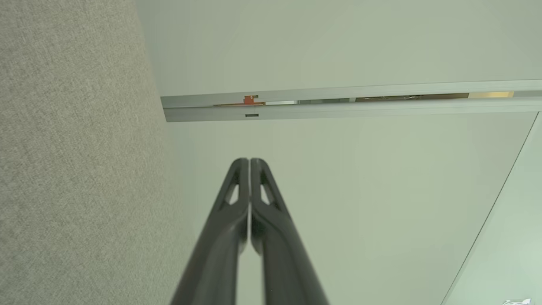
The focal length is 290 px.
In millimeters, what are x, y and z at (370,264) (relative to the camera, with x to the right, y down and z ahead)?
(366, 413, 1097)

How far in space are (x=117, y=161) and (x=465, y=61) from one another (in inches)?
30.38

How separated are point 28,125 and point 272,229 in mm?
179

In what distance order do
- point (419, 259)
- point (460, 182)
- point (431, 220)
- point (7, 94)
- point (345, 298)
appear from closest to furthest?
point (7, 94)
point (460, 182)
point (431, 220)
point (419, 259)
point (345, 298)

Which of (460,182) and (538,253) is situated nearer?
(460,182)

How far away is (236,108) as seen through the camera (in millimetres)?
744

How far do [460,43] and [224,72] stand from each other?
540 mm

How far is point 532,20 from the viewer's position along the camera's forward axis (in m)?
0.659

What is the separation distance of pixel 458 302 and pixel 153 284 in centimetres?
138.1

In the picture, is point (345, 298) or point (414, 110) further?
point (345, 298)

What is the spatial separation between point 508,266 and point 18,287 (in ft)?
4.837

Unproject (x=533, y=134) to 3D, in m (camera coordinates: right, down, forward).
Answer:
(0.709, -0.049, 0.825)

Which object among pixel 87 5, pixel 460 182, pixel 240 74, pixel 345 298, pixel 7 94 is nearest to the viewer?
pixel 7 94

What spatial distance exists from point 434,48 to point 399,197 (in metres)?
0.450

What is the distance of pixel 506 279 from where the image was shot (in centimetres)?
118.6

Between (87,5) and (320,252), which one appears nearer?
(87,5)

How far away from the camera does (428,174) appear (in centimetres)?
88.3

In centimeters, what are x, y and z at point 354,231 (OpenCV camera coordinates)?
(28.1, 26.5, 100.0)

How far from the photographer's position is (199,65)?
0.676 metres

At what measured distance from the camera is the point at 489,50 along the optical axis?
69.1cm

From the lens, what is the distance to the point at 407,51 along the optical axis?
0.683m

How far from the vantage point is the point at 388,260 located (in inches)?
42.84

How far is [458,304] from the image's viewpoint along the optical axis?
1.263m
